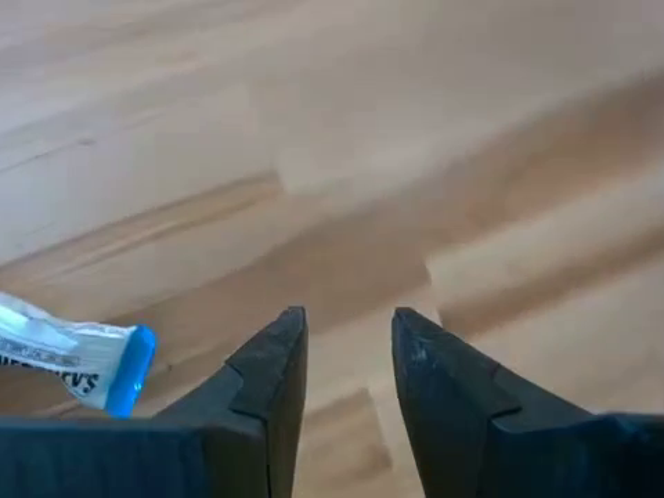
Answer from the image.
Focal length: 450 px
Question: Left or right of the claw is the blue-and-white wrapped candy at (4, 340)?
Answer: left

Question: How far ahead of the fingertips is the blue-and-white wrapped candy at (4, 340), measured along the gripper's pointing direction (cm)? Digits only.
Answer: 2.1

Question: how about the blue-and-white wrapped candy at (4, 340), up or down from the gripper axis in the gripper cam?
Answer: down

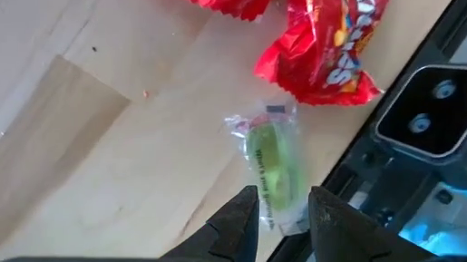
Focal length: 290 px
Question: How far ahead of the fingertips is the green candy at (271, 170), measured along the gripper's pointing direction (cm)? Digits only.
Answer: 3.2

